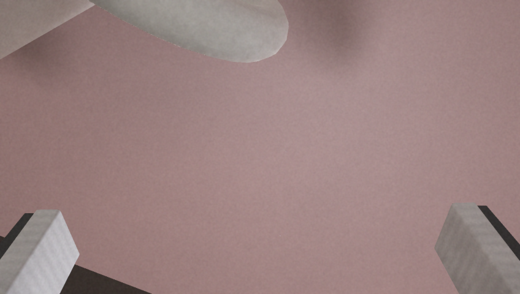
The gripper's remaining advance to be level with the spot at pixel (309, 214) is 7.0 centimetres.
The spot at pixel (380, 275) sits 15.6 centimetres from the gripper's fingertips.
